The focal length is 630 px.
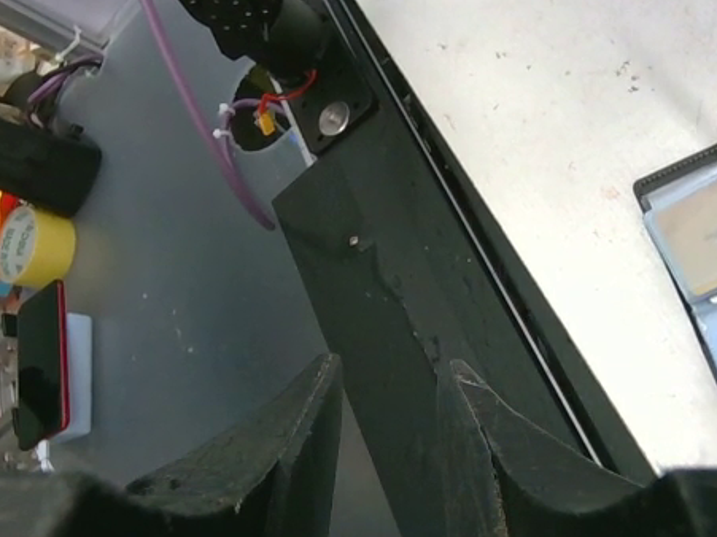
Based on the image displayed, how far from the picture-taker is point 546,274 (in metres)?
0.378

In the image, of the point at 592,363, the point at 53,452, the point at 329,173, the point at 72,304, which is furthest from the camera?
the point at 72,304

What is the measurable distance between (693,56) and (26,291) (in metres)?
0.709

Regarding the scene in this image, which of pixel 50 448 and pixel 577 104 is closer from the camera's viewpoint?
pixel 577 104

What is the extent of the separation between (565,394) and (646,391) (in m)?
0.046

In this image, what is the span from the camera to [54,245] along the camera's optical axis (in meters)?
0.697

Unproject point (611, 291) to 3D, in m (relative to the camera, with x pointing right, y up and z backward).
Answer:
(0.146, -0.013, -0.352)

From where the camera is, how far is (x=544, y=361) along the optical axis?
0.368m

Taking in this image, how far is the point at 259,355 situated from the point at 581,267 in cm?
26.4

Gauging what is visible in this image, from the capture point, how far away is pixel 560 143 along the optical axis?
392 millimetres

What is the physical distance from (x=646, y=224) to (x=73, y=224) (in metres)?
0.617

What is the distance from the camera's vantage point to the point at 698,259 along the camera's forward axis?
31.7 centimetres

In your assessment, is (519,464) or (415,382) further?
(415,382)

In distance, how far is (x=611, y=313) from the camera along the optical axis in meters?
0.349

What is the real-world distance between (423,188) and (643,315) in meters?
0.178

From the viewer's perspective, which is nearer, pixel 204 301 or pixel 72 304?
pixel 204 301

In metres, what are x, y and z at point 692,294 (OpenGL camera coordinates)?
(0.174, -0.014, -0.314)

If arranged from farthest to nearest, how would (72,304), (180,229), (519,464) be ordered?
1. (72,304)
2. (180,229)
3. (519,464)

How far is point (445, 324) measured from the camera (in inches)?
16.22

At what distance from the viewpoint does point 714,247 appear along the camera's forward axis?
314mm

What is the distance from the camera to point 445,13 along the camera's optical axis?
0.472m

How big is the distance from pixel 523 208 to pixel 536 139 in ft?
0.156

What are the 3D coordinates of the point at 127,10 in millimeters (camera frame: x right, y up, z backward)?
(-269, 302, -757)
